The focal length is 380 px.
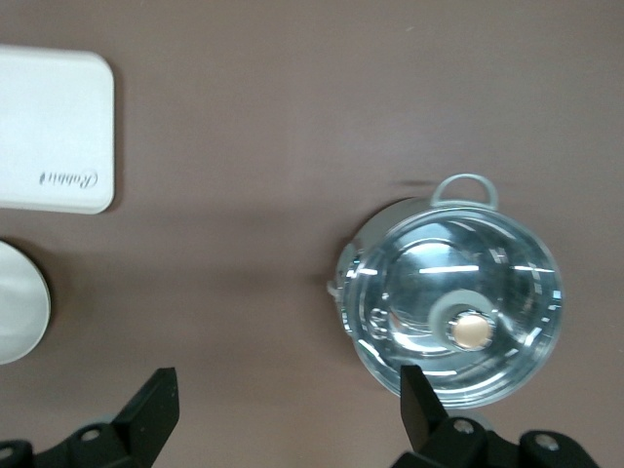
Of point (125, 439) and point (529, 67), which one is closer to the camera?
point (125, 439)

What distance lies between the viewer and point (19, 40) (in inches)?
20.58

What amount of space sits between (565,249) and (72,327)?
2.483 ft

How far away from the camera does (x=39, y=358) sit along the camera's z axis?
597 millimetres

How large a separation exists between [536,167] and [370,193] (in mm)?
238

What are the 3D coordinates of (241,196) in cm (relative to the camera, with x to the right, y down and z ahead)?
(-10.6, -5.7, 54.7)

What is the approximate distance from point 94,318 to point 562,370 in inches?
28.70

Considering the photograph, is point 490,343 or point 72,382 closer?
point 490,343

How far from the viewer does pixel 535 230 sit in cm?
54.3

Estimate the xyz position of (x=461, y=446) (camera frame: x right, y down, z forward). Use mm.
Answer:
(38, 54, 95)

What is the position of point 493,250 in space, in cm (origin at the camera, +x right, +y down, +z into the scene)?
(22.9, 1.8, 47.8)

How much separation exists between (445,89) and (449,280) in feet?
0.86

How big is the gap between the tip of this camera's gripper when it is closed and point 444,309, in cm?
27.4

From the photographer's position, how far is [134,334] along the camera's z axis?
0.59 m

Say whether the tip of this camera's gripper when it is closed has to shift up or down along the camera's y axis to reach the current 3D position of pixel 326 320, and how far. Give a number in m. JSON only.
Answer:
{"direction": "down", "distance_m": 0.069}

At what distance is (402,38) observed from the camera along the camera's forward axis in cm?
50.8

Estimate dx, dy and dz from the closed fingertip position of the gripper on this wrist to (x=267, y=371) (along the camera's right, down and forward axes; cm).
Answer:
(-6.2, 15.3, 42.4)

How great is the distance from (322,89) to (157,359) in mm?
479

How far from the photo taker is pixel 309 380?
1.931 feet

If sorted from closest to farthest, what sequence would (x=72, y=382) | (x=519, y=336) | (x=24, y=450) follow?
(x=24, y=450), (x=519, y=336), (x=72, y=382)

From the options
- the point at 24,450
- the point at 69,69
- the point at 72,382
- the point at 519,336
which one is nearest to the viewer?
the point at 24,450

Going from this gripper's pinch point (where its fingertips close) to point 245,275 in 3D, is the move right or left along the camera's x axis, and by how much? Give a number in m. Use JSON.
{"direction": "left", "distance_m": 0.093}

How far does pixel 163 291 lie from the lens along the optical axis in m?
0.57

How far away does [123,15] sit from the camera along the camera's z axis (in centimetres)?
51.4

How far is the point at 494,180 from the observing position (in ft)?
1.75

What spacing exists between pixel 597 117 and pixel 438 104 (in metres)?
0.22

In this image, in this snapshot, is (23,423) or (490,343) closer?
(490,343)
